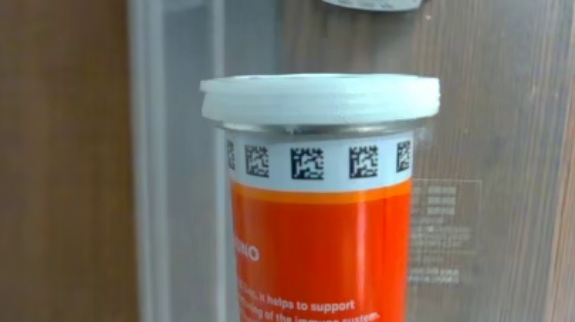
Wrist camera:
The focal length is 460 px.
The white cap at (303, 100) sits 6.2 centimetres from the camera.
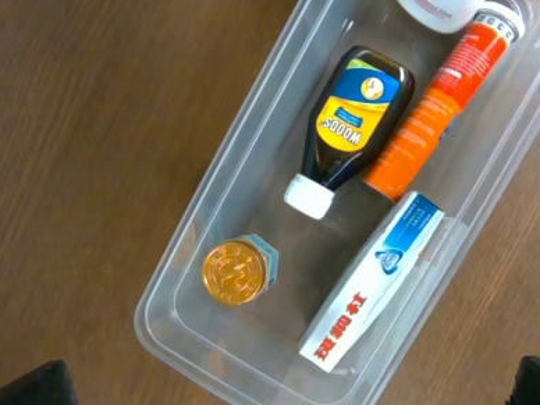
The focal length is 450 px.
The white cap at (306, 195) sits 29.6 centimetres from the camera.
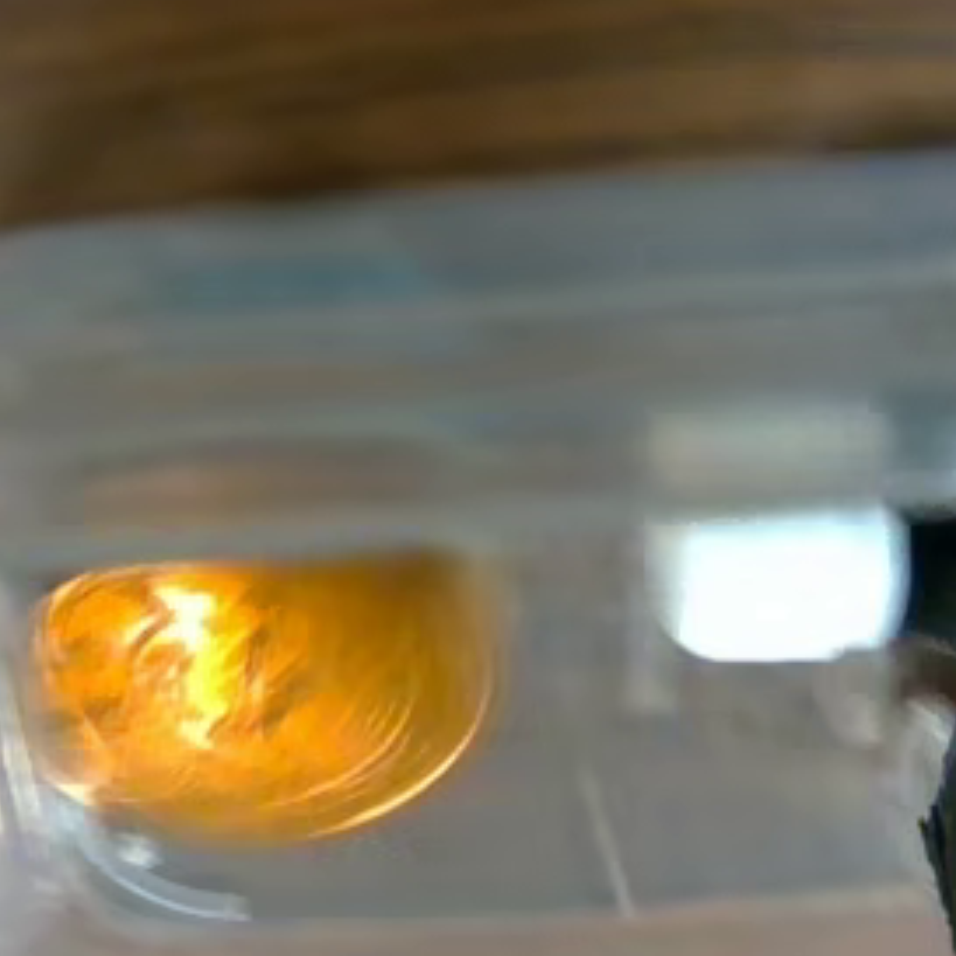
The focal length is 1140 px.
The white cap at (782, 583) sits 12.2 centimetres from the camera.
